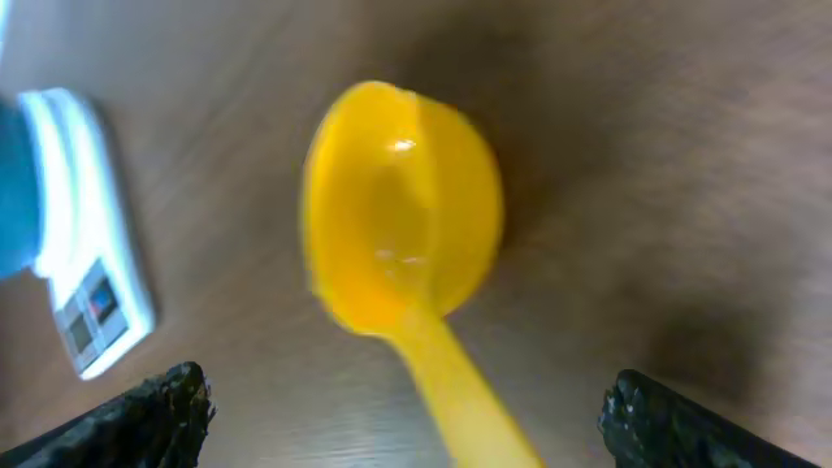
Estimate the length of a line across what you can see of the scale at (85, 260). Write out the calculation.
Physical span ≈ 21.5 cm
Opposite edges: (36, 91), (114, 363)
Span in pixels = √((114 − 36)² + (363 − 91)²) = 283 px
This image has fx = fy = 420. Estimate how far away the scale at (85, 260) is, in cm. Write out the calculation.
Distance = focal length × physical span / span in pixels = 420 × 21.5 / 283 = 31.9 cm
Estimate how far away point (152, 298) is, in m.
0.290
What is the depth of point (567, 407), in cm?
11.5
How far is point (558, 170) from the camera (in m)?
0.112
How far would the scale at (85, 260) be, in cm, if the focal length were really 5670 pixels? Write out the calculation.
Distance = focal length × physical span / span in pixels = 5670 × 21.5 / 283 = 430.8 cm
